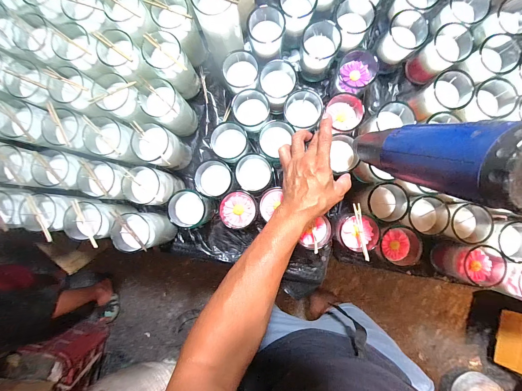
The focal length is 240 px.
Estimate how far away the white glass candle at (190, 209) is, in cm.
49.4
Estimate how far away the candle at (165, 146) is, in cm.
48.2
